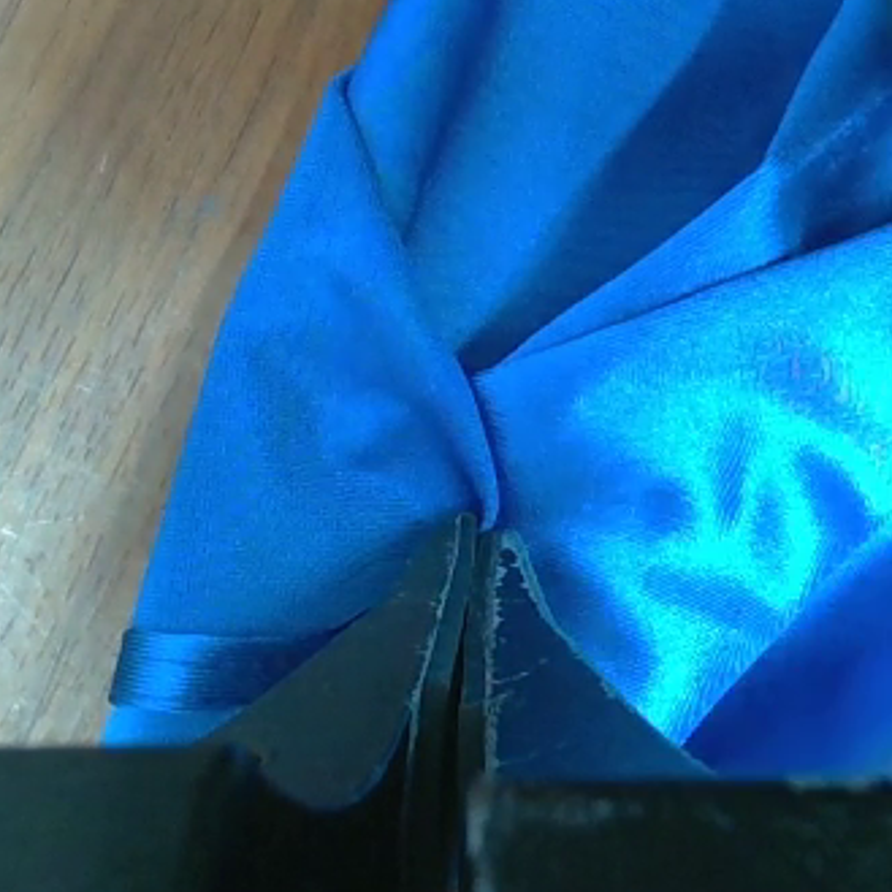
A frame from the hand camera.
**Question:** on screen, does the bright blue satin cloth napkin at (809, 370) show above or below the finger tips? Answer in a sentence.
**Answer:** In the image, the bright blue satin cloth napkin at (809, 370) is above the finger tips.

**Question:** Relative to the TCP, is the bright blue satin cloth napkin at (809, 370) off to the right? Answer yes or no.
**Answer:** Yes

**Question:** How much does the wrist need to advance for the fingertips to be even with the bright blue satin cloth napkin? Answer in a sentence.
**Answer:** The forward distance from the fingertips along the gripper's axis to the bright blue satin cloth napkin is 1.9 centimeters.

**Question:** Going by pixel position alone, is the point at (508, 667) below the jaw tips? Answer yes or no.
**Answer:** Yes.

